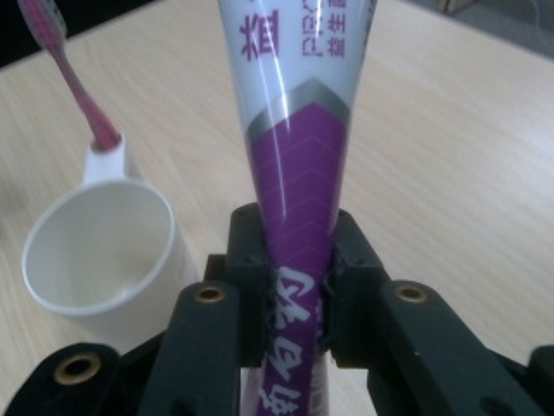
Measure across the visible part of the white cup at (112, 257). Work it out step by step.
Actual size: about 7.2 cm
Endpoints: (68, 318), (160, 195)
Size in the image = sqrt((160 - 68)^2 + (318 - 195)^2) = 154 px
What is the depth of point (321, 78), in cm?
7.0
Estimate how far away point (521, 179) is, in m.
0.296
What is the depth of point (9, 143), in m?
0.383
